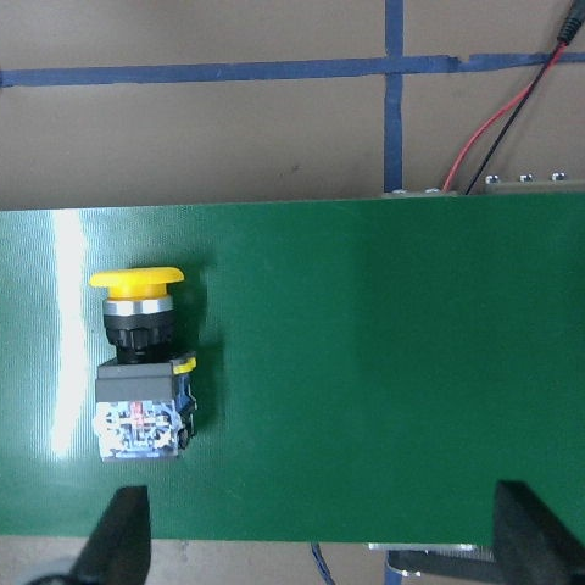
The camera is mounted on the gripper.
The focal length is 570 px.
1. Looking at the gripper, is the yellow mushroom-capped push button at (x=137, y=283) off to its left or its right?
left
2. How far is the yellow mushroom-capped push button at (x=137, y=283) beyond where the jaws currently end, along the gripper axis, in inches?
~3.4 inches
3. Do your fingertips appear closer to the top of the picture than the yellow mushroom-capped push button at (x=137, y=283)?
no
